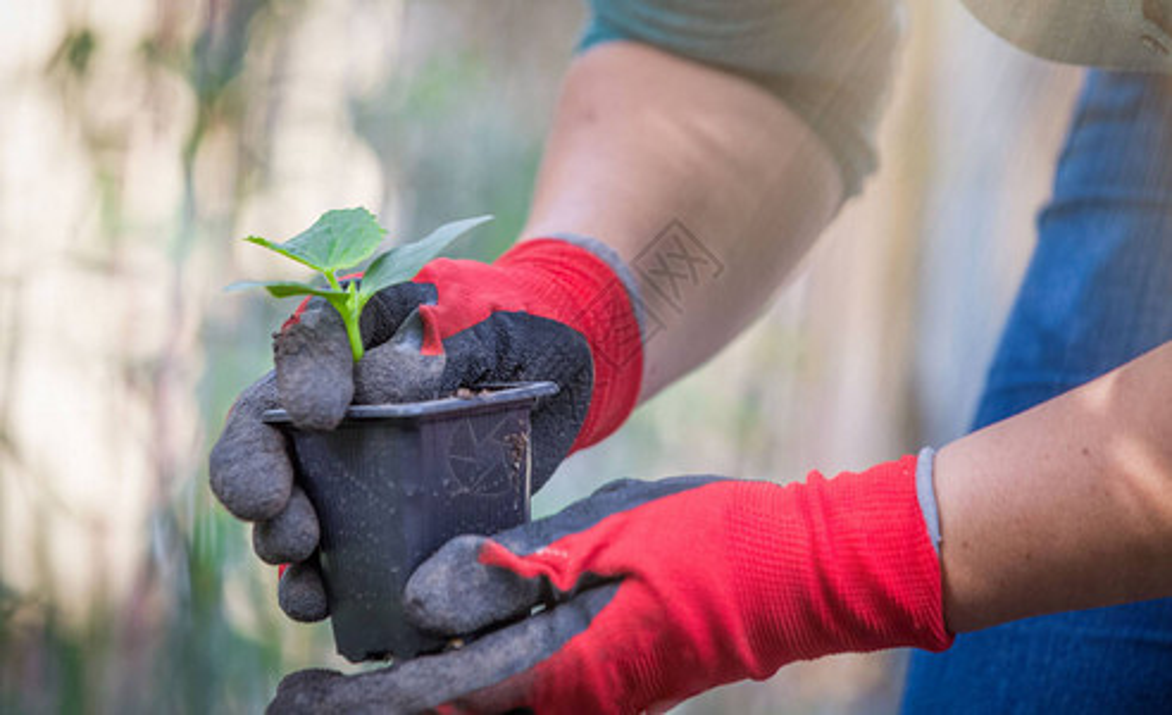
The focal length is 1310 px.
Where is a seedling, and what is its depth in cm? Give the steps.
Pixel: (346, 256)
Edges: (227, 289), (491, 218)
Size in pixels = sqrt((491 - 227)^2 + (289 - 218)^2) = 273 px
Physical size ≈ 8.5 cm
Distance from the camera = focal length * physical size / size in pixels = 1310 * 8.5 / 273 = 40.8 cm
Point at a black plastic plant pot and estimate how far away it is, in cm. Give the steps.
Pixel: (408, 499)
Edges: (329, 611), (510, 384)
Size in pixels = sqrt((510 - 329)^2 + (611 - 384)^2) = 290 px
Physical size ≈ 9.0 cm
Distance from the camera = focal length * physical size / size in pixels = 1310 * 9.0 / 290 = 40.7 cm
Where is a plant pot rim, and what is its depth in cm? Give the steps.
Pixel: (439, 403)
Edges: (267, 423), (558, 389)
Size in pixels = sqrt((558 - 267)^2 + (423 - 389)^2) = 293 px
Physical size ≈ 9.3 cm
Distance from the camera = focal length * physical size / size in pixels = 1310 * 9.3 / 293 = 41.6 cm
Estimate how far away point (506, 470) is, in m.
0.425
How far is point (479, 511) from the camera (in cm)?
42.0
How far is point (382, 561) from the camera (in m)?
0.404
